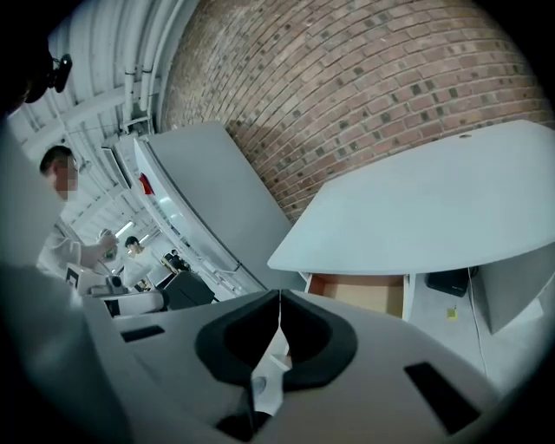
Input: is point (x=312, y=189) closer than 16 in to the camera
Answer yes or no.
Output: no
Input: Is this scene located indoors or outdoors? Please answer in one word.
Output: Indoors
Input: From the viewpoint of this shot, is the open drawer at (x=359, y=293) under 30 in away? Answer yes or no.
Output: yes
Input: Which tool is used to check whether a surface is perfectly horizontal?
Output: A spirit level
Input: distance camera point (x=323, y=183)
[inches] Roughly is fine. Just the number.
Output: 33
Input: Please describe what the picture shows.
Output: A wide-angle, tilted view from a gripper shows a white desk with an open drawer against a wall, a large pale cabinet-like unit beside it, and people in the background on the left.
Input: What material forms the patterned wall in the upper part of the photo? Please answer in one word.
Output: Brick
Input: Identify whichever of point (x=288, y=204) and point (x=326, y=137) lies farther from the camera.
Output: point (x=288, y=204)
